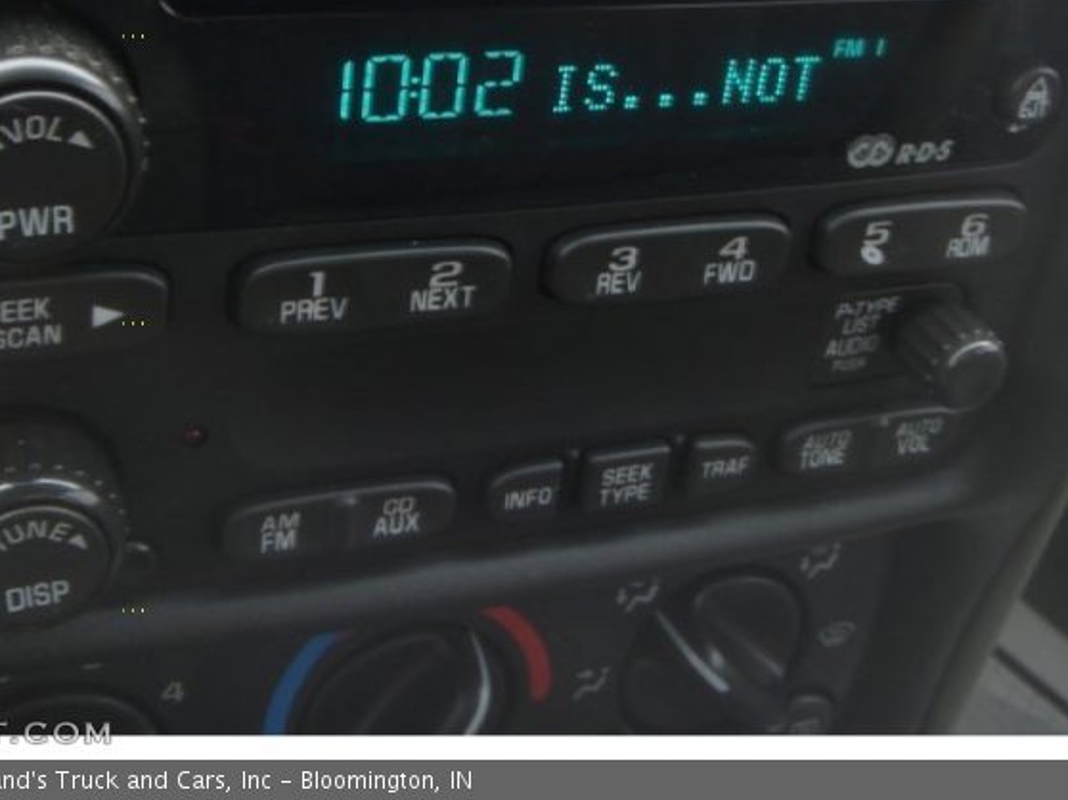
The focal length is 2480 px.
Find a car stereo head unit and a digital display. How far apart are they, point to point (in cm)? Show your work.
Car stereo head unit: at (481, 64), depth ≈ 35.3 cm
Digital display: at (571, 96), depth ≈ 36.0 cm
Difference across the image ≈ 1.4 cm
Depth difference = 36.0 - 35.3 = 0.7 cm
Distance = √(difference across the image² + depth difference²) = √(1.4² + 0.7²) = 1.6 cm
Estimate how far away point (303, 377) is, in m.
0.372
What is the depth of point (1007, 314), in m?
0.426
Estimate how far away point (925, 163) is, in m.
0.394
